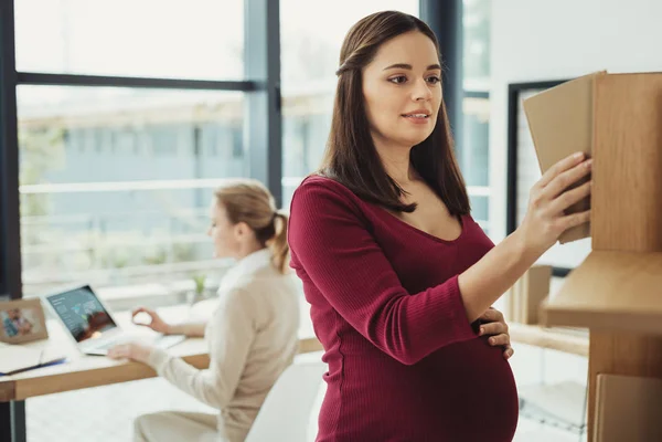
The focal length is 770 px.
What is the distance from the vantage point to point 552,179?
891 millimetres

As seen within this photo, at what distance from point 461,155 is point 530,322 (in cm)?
121

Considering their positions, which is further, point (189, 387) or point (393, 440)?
point (189, 387)

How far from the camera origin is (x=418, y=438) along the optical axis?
118 centimetres

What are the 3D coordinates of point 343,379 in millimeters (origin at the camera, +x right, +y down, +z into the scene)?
(20, 251, 1228)

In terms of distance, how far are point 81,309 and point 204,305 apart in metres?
0.55

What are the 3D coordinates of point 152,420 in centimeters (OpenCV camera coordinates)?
(-54, 61, 235)

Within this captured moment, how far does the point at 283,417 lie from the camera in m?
1.97

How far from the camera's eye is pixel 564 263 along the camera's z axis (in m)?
3.15

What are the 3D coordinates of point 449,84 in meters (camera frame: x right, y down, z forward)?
(0.60, -0.69, 3.92)

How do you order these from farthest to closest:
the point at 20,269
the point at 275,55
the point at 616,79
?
1. the point at 275,55
2. the point at 20,269
3. the point at 616,79

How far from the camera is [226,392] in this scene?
2219 millimetres

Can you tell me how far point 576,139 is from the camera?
0.90 meters

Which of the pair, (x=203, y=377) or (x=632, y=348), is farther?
(x=203, y=377)

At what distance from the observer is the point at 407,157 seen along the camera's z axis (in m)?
1.43

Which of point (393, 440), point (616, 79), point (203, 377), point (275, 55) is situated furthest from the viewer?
point (275, 55)

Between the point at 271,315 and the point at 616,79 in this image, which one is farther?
the point at 271,315

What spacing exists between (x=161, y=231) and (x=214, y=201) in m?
1.22

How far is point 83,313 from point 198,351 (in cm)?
45

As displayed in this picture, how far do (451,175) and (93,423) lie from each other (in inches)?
101

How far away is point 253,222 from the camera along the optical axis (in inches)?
97.2

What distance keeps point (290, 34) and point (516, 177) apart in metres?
1.20

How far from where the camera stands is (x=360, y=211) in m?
1.23
